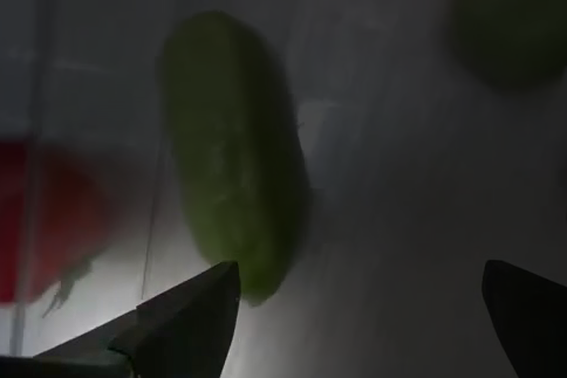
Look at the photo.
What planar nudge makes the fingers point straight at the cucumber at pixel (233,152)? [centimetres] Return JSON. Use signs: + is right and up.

{"right_cm": -4.7, "up_cm": 2.7}

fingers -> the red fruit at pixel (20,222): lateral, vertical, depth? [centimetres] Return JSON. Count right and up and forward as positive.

{"right_cm": -13.2, "up_cm": 0.1, "forward_cm": 4.2}

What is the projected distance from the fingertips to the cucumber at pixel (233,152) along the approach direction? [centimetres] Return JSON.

{"result_cm": 5.0}

